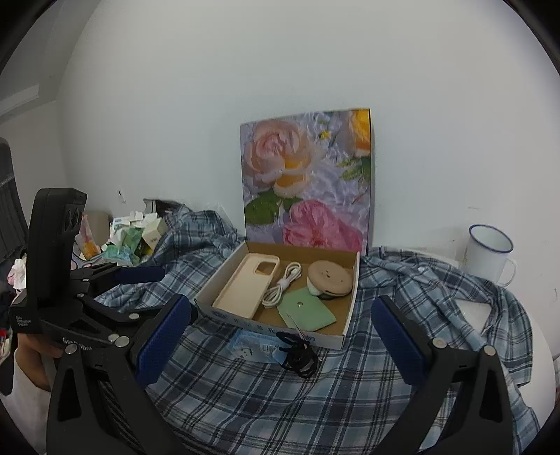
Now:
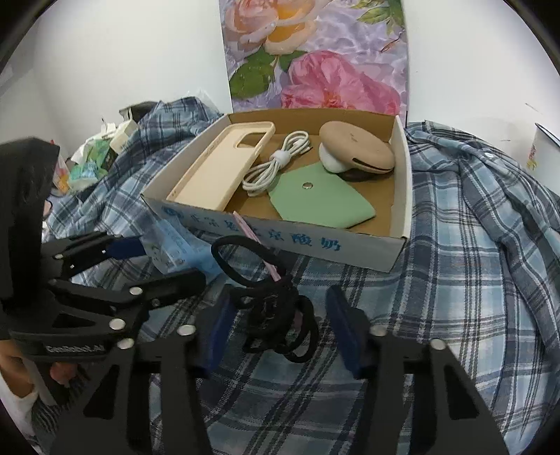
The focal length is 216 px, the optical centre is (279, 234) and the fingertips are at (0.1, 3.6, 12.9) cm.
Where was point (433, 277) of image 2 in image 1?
[365, 351]
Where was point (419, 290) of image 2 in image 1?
[355, 357]
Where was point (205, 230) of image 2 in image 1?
[240, 327]
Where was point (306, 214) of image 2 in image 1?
[298, 322]
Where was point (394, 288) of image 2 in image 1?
[342, 357]
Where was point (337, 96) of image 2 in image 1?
[321, 234]
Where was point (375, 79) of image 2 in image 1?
[346, 224]
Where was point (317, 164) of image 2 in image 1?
[305, 288]
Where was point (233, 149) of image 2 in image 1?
[253, 274]
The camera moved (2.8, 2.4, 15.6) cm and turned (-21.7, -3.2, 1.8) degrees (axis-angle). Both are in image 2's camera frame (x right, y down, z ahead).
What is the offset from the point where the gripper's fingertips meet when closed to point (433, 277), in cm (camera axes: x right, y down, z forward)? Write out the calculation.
Same point in image 1: (365, 351)
Lens distortion: too large to triangulate
Estimated depth ≈ 11.8 cm
Right of the camera ≈ 10.6 cm
Down from the camera ≈ 2.9 cm
From the fingertips = (right, down, depth) - fingertips = (10.6, 2.9, 11.8) - (0.1, 3.6, 12.9) = (10.5, -0.7, -1.1) cm
Between the fingers? no
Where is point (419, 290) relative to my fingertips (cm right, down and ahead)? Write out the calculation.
Same point in image 1: (355, 357)
Lens distortion: large, but it mostly cancels out here
Corrected for the turn = (355, 357) rotated by (21.7, 3.2, -1.8) degrees = (361, 263)
Disparity in x = 361 - 419 = -58 px
Pixels from centre = 361 - 279 = 82 px
Depth = (focal length × move right - pixels from centre × move ahead) / disparity = (216 × 2.8 - 82 × 15.6) / (-58) = (604.8 - 1279.2) / (-58) = -674.4 / (-58) = 11.6 cm
Right of the camera ≈ 9.1 cm
Down from the camera ≈ 3.7 cm
From the fingertips = (right, down, depth) - fingertips = (9.1, 3.7, 11.6) - (0.1, 3.6, 12.9) = (9.0, 0.1, -1.3) cm
Between the fingers? no
